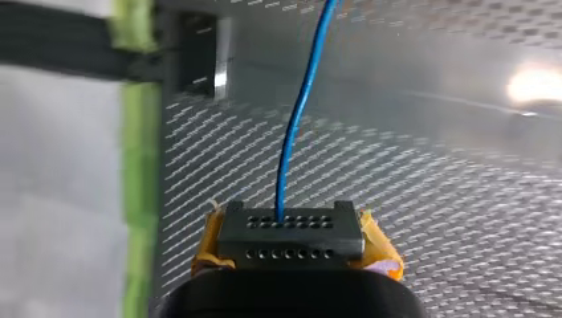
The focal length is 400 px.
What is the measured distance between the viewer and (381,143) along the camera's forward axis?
18.87 inches

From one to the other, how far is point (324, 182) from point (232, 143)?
129 mm

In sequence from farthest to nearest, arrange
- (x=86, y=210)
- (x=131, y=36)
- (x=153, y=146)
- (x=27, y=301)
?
(x=27, y=301) > (x=86, y=210) > (x=153, y=146) > (x=131, y=36)

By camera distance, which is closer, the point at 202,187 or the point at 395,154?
the point at 395,154

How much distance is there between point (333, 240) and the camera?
0.362 feet

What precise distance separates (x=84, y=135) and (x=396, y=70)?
425 mm

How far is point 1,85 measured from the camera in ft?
1.841

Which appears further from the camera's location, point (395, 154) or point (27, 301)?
point (27, 301)

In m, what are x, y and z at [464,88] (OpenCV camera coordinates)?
(0.200, -0.091, 0.442)

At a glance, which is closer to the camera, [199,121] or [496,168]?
[496,168]

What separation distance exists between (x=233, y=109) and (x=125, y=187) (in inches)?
8.11

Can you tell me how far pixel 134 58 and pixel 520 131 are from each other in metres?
0.466

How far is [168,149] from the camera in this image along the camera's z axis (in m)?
0.540

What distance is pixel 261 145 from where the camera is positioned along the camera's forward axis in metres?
0.511

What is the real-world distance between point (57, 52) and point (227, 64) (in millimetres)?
233

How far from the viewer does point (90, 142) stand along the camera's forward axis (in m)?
0.562

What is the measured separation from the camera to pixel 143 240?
0.597 meters

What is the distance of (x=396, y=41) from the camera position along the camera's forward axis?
44.1 centimetres

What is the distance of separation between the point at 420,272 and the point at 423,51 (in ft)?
0.909

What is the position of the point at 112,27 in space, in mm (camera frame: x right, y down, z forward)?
(-212, -177, 497)

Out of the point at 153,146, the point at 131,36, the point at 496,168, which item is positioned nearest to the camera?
the point at 496,168

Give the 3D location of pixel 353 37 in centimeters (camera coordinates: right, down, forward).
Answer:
(7.9, -14.9, 44.8)

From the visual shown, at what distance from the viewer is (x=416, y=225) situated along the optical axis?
50.2 cm
